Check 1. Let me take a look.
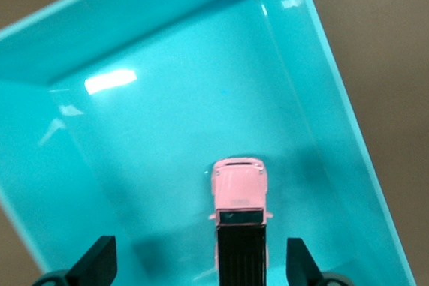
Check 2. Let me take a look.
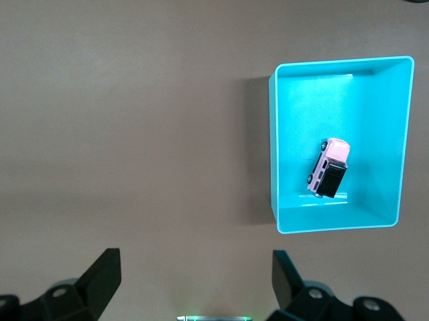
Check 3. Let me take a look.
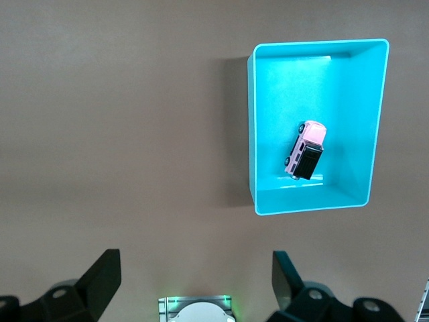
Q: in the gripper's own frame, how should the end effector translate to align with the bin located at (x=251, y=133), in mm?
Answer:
86 mm to the right and 74 mm up should do it.
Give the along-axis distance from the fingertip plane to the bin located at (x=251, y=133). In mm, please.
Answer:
Something like 373 mm.
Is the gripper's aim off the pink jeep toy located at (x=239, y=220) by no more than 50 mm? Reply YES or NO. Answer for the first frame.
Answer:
YES.
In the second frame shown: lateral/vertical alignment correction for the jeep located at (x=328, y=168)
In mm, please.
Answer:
The move is 248 mm to the right and 1 mm up.
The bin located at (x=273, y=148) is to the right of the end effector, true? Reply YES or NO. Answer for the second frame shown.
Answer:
YES.
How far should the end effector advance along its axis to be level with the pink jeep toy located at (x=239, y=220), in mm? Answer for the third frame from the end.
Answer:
I'd say 92 mm.
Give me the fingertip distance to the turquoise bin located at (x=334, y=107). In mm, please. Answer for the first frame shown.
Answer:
Estimated at 122 mm.
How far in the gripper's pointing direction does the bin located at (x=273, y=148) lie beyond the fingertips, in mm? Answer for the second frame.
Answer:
About 370 mm, forward only.
